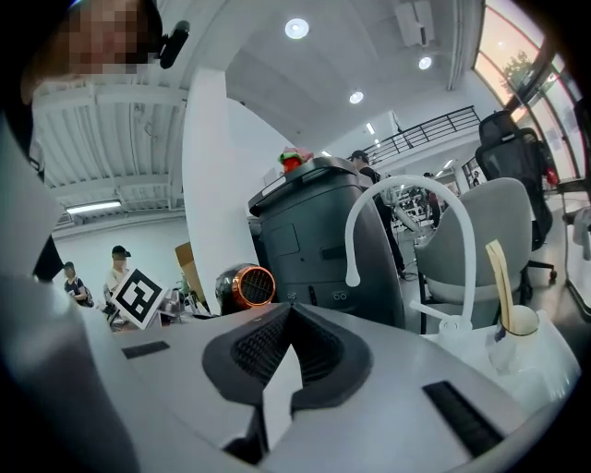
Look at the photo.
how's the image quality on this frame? It's well lit but a bit soft, with strong fisheye distortion, dark corners and a pixelated patch at the top left.
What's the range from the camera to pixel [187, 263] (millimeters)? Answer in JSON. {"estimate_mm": 1354}
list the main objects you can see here A dark bin-like container, a round black and orange object, a curved white tube, a cup with sticks in it, chairs, a black-and-white marker and a few people.
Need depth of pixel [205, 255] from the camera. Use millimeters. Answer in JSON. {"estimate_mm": 515}
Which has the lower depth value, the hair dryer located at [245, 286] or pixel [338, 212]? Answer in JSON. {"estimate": "hair dryer located at [245, 286]"}
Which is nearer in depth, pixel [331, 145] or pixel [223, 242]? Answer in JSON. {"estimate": "pixel [223, 242]"}
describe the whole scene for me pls A fisheye view from a gripper looks out over a pale surface into a large, white-walled indoor space with a railed upper level. A big dark container stands in the middle, with office chairs to the right and people in the background. A curved white tube and a cup holding sticks are on the right, near the chairs.
